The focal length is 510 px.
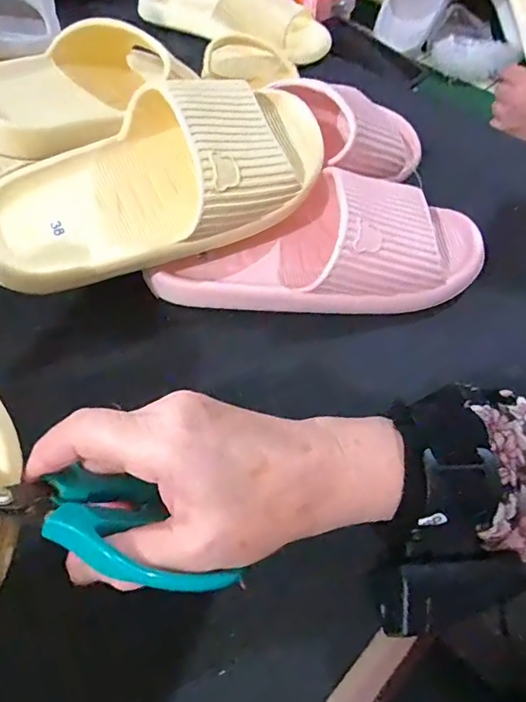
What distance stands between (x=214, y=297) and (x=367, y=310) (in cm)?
11.2

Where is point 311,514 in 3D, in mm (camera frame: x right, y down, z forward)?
(20, 68, 211)

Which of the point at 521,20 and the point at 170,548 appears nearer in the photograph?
the point at 170,548

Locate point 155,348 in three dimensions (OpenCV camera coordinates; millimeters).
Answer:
(-82, -2, 385)

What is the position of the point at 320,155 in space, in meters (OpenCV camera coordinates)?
(0.044, -0.150, 0.386)

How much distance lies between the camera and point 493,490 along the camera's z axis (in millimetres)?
236

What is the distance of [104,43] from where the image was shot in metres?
0.47

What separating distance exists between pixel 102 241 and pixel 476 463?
0.26m

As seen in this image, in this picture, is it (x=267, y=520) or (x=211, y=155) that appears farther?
(x=211, y=155)

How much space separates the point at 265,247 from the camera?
15.22 inches

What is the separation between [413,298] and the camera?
37.0 centimetres

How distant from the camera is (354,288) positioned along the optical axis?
35.7 cm

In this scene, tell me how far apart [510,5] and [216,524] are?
3.378ft

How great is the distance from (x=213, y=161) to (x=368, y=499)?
8.56 inches

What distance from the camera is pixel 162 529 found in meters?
0.20

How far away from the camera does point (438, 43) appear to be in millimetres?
881

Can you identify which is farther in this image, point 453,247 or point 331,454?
point 453,247

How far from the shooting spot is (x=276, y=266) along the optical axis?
0.38m

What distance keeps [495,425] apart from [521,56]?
2.802 ft

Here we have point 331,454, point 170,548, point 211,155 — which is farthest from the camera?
point 211,155

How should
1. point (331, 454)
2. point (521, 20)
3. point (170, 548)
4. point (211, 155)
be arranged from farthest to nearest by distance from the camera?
point (521, 20), point (211, 155), point (331, 454), point (170, 548)

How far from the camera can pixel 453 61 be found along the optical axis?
86.5cm

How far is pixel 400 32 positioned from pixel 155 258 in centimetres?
87.0
